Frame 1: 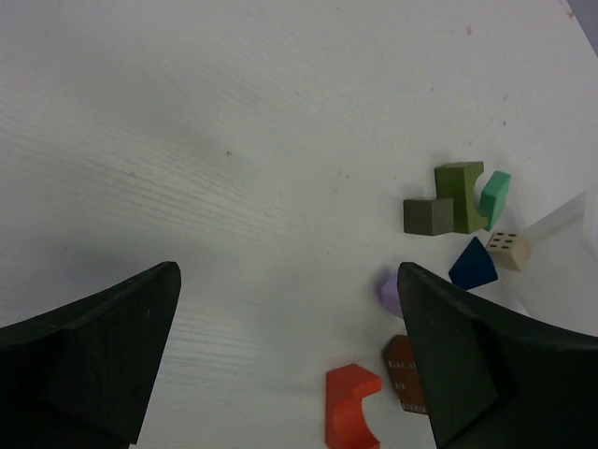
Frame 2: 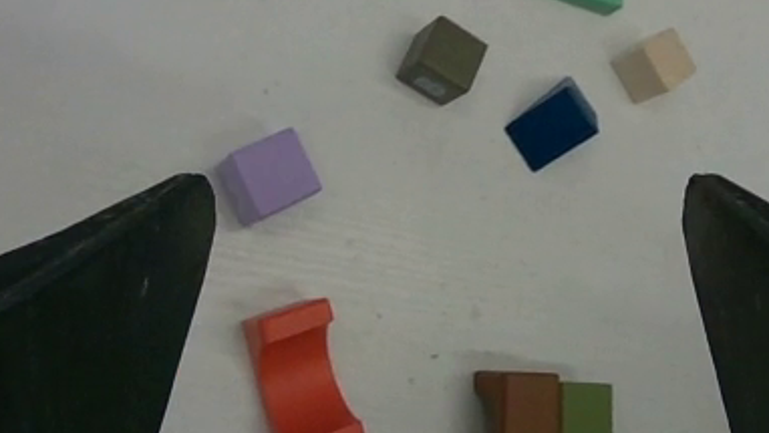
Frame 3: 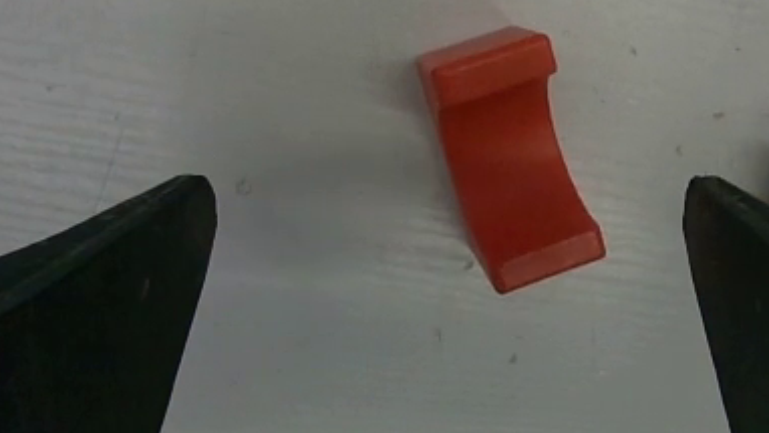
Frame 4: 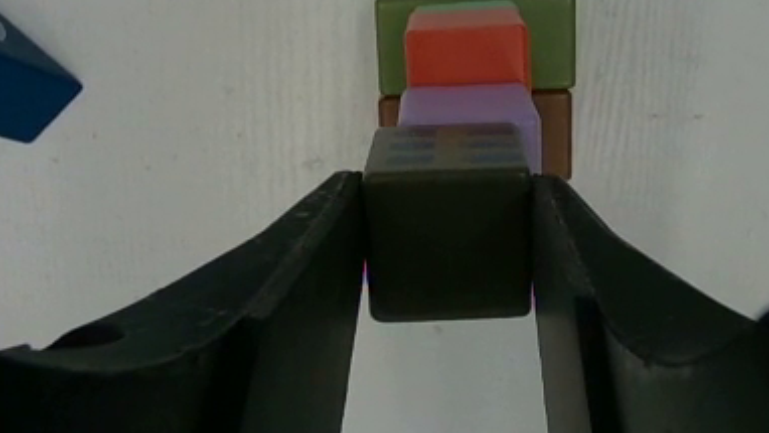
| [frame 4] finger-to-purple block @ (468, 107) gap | 0.038 m |
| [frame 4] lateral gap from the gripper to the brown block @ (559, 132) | 0.032 m to the right |
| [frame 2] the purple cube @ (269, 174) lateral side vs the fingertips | left |
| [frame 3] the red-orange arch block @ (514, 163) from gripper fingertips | 0.059 m |
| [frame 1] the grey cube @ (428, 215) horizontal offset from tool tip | 0.107 m to the right |
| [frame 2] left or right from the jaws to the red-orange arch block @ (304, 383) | left |
